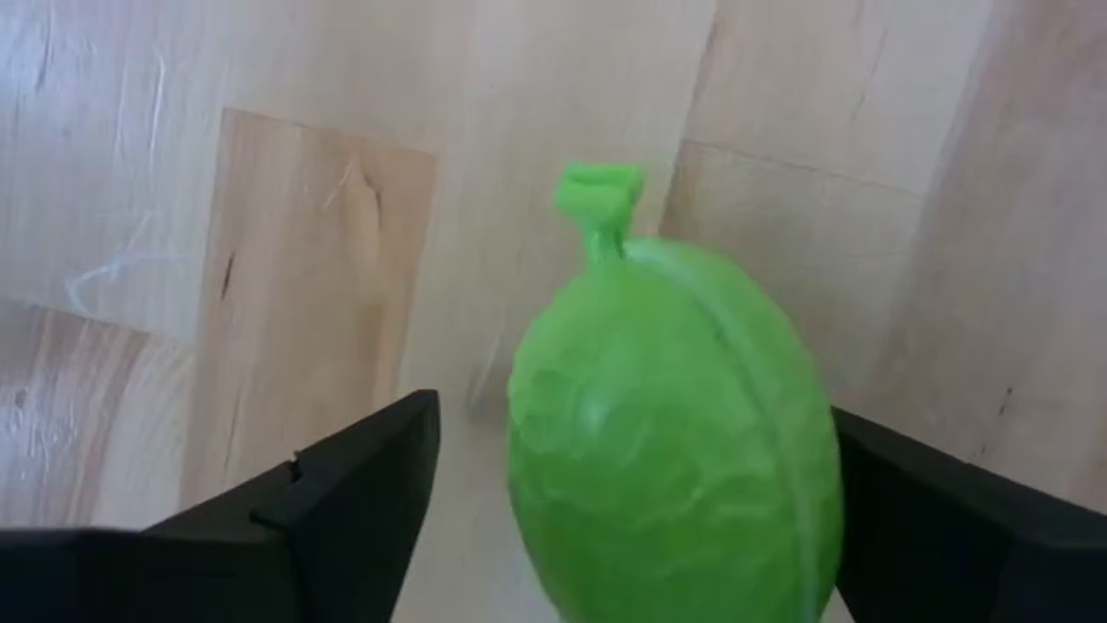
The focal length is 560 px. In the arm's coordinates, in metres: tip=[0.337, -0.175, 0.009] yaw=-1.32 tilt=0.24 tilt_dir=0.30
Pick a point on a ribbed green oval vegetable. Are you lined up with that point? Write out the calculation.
Ribbed green oval vegetable: at (678, 481)
Where the gripper would land: (610, 414)
Error right in the image ≈ 0.004 m
Error up in the image ≈ 0.005 m (measured in the arm's xy plane; from this camera angle, the point appears below the landing spot)
Image right, in the arm's axes = (cos(yaw), sin(yaw)) = (cos(-1.32), sin(-1.32)) = (0.248, -0.969)
Image up, in the arm's axes = (-sin(yaw), cos(yaw)) = (0.969, 0.248)
Move = error right · image right + error up · image up = 0.004 · (0.248, -0.969) + 0.005 · (0.969, 0.248) = (0.006, -0.003) m
Target = tip + move = (0.337, -0.175) + (0.006, -0.003) = (0.343, -0.178) m
Length of the move = √(0.006² + (-0.003)²) = 0.007 m
Lined up (within 0.02 m)? 0.007 < 0.02, so yes
